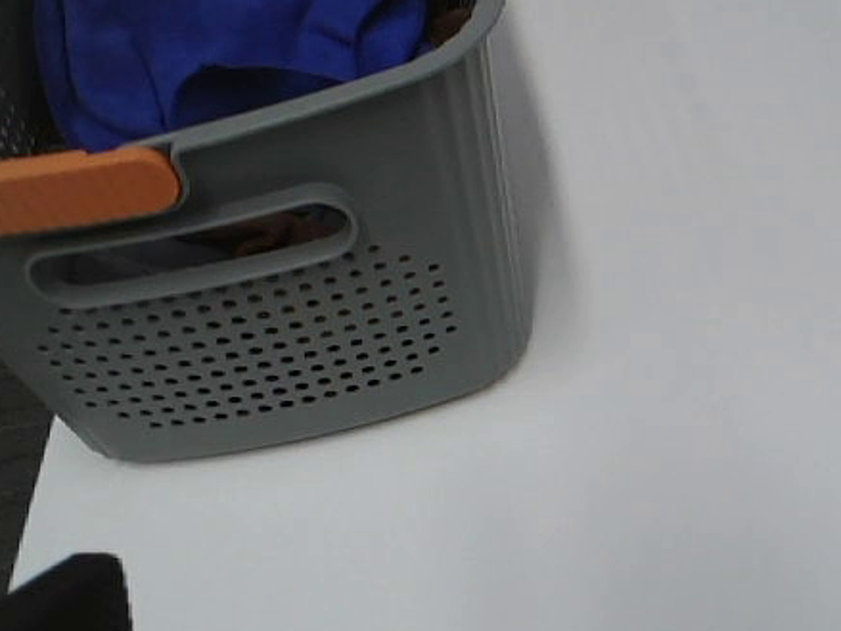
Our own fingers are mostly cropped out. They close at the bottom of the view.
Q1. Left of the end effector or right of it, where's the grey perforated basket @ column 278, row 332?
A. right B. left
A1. B. left

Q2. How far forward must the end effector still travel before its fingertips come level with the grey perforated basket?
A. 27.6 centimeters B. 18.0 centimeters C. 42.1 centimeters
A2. A. 27.6 centimeters

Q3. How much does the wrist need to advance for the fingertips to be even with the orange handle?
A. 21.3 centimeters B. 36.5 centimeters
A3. A. 21.3 centimeters

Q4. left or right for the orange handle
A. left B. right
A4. A. left

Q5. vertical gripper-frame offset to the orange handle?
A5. up 1.4 centimeters

